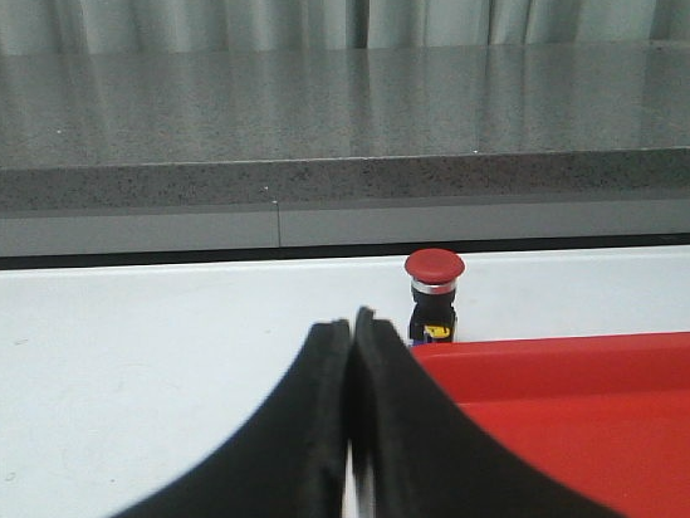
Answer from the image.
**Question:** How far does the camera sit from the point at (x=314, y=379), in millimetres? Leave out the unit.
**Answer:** 97

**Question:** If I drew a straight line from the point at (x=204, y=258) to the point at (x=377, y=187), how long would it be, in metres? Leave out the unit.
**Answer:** 0.177

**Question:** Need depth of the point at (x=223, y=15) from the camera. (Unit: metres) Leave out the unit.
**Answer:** 1.065

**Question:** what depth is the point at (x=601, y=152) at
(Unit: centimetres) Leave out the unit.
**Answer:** 52.2

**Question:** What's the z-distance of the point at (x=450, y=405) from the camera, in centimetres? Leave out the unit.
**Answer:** 8.8

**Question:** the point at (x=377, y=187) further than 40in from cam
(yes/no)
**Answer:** No

